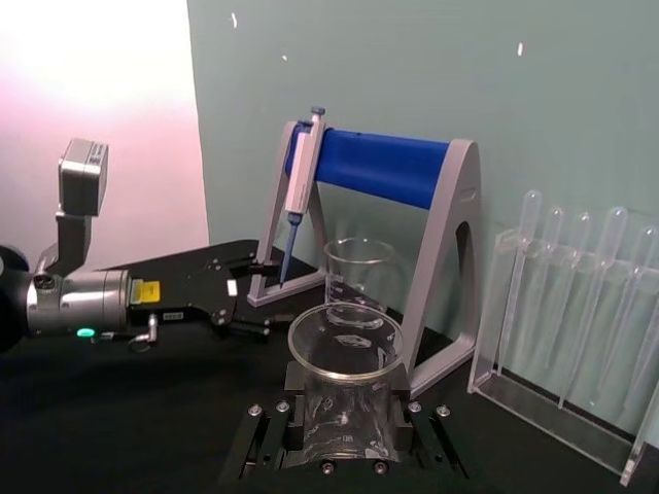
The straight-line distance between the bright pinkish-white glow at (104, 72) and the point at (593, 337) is 100.6 cm.
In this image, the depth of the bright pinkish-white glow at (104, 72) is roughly 87.6 cm.
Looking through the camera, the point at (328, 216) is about 70.1 cm away.
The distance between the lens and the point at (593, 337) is 40.0 cm.
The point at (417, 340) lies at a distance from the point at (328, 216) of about 33.8 cm.
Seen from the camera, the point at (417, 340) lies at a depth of 40.9 cm.
